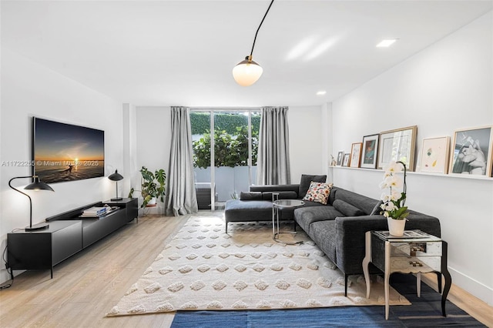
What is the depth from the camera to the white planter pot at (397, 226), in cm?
215.0
